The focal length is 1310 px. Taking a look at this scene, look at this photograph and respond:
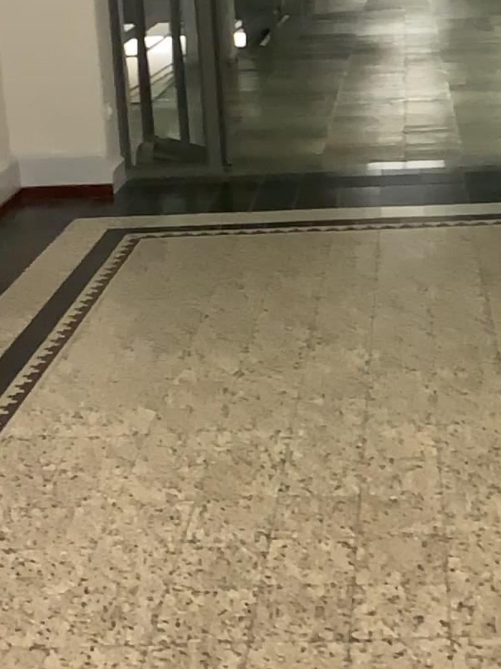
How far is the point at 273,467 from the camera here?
11.3 ft

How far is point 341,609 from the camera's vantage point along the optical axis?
2786mm

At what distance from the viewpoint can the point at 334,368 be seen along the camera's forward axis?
13.3ft

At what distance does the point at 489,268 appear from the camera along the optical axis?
484 centimetres

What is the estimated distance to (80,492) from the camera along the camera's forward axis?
11.1 ft

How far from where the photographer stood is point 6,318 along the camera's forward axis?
4.67m

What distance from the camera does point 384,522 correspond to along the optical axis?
311cm
